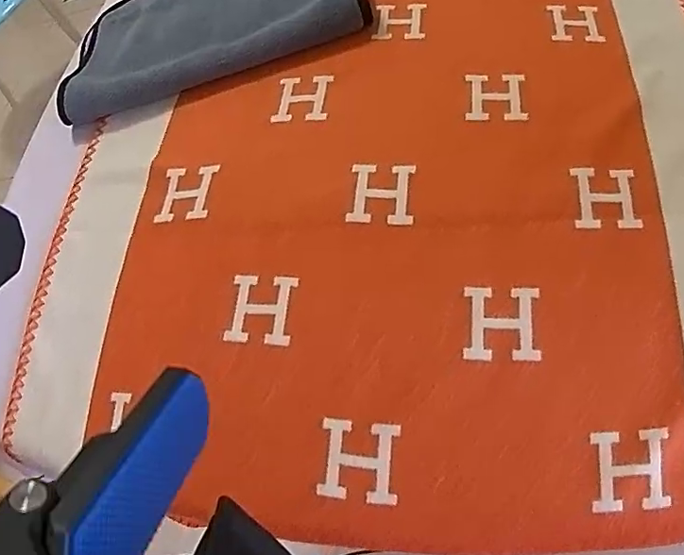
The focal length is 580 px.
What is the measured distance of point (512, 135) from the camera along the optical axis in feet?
1.246

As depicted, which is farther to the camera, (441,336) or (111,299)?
(111,299)

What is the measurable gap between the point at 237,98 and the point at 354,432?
0.283 metres

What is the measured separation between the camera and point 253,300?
371 millimetres

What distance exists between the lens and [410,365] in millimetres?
330

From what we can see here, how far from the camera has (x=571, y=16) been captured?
419 millimetres

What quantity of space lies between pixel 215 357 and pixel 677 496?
0.283 metres

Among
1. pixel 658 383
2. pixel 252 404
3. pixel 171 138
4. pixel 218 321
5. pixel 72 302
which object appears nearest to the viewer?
pixel 658 383

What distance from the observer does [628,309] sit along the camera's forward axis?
0.311 meters

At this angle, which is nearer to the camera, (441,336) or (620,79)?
(441,336)

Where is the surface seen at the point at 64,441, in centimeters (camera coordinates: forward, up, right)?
(35.9, -11.7, -19.6)

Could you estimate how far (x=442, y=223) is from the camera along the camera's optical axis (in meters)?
0.364

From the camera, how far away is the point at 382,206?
1.244 feet

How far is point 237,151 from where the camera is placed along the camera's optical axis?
42.9cm

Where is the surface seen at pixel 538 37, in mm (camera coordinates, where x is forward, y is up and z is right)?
(416, 193, 154)

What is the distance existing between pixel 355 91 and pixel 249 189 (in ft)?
0.367

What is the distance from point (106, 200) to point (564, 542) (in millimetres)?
402

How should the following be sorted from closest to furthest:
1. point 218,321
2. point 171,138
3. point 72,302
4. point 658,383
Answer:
point 658,383, point 218,321, point 72,302, point 171,138

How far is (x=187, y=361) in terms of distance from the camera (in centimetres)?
36.3

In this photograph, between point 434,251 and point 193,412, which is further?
point 434,251

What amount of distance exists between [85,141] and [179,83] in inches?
4.04

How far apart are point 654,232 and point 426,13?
0.269 m

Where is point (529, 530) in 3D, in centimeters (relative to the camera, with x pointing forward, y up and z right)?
(27.5, -13.8, 9.3)
